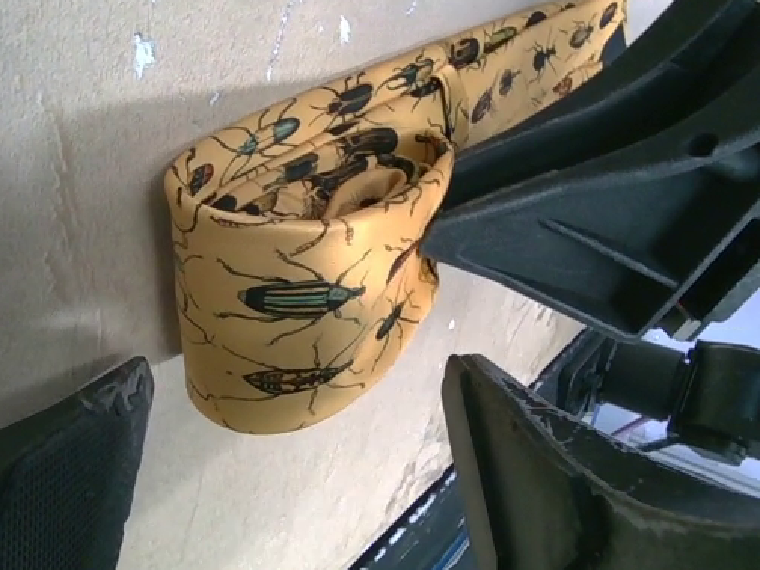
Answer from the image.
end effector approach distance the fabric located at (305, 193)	0.05 m.
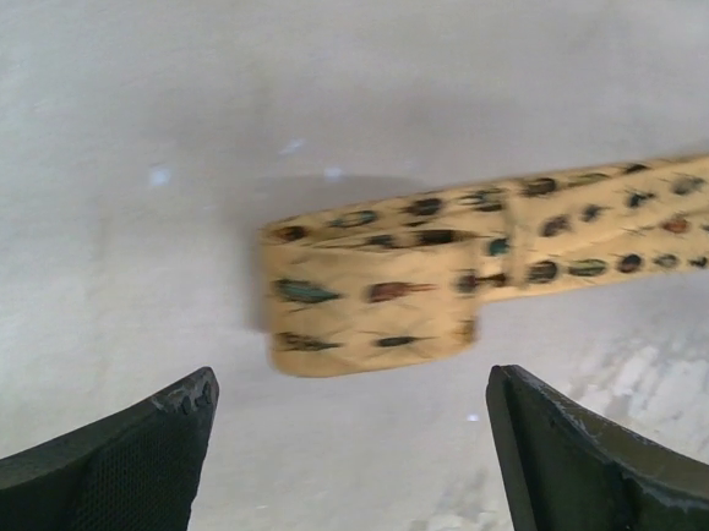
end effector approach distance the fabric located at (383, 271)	0.06 m.
